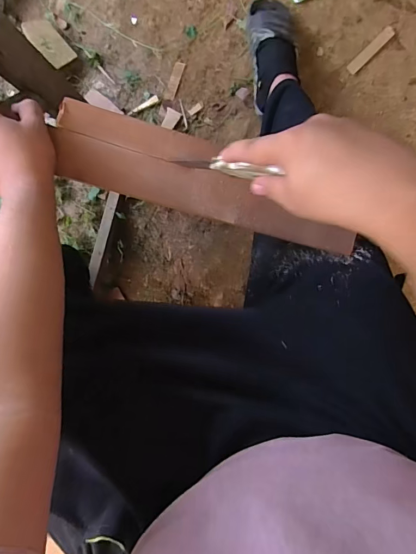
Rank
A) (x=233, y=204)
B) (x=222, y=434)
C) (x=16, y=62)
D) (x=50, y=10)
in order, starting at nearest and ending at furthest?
(x=222, y=434) → (x=233, y=204) → (x=16, y=62) → (x=50, y=10)

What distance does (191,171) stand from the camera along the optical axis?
1.611 ft

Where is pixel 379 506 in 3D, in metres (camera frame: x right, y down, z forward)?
(0.128, 0.172, 0.289)

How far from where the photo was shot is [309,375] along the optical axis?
43.2 cm

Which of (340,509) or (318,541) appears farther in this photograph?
(340,509)

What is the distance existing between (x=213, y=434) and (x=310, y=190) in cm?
26.8

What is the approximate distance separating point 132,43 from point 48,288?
2.927ft

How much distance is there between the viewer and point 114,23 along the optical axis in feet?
3.322

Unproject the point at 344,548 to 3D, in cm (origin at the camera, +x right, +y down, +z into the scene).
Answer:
(8.9, 17.8, 25.3)

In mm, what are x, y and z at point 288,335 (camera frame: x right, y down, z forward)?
(96, 70, 461)

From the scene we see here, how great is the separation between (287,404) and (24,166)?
15.12 inches

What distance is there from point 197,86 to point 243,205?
635 mm

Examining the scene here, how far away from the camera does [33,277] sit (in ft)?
1.195

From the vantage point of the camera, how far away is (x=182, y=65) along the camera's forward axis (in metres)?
0.995

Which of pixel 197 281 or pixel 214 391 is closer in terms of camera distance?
pixel 214 391

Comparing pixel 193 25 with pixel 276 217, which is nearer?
pixel 276 217

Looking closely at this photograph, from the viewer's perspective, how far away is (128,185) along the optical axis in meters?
0.481

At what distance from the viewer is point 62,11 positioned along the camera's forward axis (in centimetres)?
103.3

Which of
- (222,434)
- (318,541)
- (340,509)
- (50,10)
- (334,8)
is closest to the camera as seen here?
(318,541)

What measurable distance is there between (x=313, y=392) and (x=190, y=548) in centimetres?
20.1

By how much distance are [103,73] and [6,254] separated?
2.730 ft

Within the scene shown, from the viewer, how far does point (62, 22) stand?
1.034 meters

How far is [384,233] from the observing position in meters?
0.254
